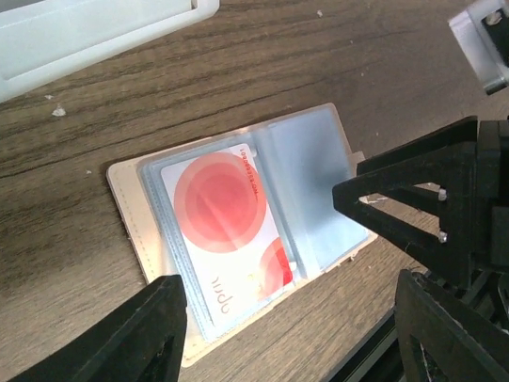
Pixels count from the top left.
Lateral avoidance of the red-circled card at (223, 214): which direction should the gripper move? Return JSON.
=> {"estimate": "right"}
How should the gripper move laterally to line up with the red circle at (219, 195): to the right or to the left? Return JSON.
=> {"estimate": "left"}
